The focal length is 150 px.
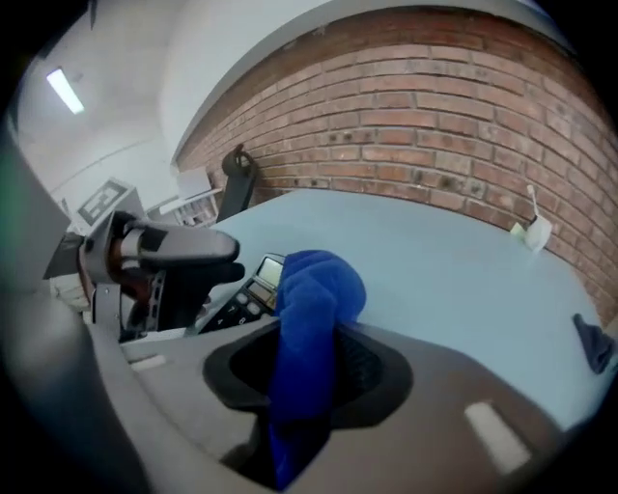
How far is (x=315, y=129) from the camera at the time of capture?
495 millimetres

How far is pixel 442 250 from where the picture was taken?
226 mm

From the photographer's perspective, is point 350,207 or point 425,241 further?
point 350,207

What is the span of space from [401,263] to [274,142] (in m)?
0.774

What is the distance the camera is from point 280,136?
601 mm

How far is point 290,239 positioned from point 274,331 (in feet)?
0.758

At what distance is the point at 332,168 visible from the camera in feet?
1.789

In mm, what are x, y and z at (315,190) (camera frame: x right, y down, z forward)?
(22, -246, 618)

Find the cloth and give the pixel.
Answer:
(314, 290)

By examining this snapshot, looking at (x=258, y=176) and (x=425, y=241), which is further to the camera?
(x=258, y=176)

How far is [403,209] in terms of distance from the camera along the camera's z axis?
0.381 m

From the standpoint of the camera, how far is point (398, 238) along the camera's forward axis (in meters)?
0.271

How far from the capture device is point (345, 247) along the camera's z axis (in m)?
0.266

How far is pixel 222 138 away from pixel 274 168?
0.643 metres

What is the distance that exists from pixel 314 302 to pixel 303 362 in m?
0.039

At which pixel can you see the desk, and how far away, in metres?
(435, 261), 0.206 metres

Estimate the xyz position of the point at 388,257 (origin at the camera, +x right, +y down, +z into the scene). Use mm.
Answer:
(134, 18, 232)

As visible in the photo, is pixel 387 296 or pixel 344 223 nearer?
pixel 387 296

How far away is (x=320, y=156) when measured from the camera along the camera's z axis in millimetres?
549
